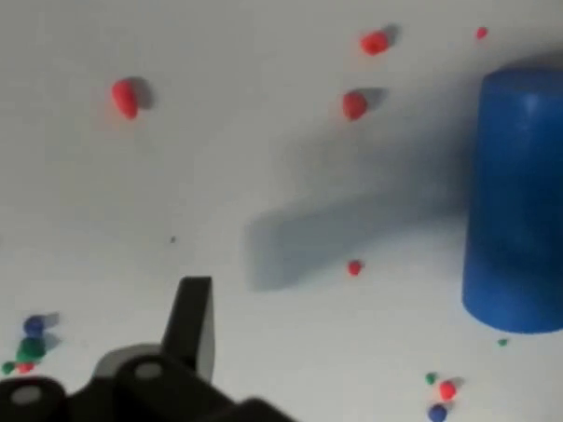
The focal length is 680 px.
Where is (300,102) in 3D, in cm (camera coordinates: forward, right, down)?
(16.5, 0.5, -2.6)

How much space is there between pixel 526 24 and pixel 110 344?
13.4 cm

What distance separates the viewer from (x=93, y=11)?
145 mm

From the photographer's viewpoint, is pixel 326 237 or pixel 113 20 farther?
pixel 326 237

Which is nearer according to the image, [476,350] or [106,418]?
[106,418]

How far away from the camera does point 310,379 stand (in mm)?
199

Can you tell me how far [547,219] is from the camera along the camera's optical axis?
0.533 feet

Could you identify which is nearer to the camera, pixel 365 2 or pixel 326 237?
pixel 365 2

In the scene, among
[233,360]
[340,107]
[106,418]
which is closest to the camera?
[106,418]

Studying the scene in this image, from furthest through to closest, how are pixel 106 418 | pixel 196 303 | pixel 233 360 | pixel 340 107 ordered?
pixel 233 360 > pixel 340 107 > pixel 196 303 > pixel 106 418

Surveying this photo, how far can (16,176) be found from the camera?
15.3 centimetres

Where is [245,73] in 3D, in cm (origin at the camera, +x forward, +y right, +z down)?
(15.9, -0.8, -3.2)

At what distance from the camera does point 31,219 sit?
158mm

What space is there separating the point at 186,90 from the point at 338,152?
0.04 m

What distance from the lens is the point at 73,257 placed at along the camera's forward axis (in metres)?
0.16

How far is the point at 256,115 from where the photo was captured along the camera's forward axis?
16.4cm

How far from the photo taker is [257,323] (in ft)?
0.61

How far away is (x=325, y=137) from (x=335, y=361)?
0.07 meters

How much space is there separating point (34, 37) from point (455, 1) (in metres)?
0.10

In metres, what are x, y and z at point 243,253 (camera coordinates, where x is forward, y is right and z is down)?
(0.177, -0.010, 0.011)

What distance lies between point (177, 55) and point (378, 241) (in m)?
0.07

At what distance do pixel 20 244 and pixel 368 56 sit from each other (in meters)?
0.09

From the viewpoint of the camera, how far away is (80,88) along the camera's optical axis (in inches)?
5.90
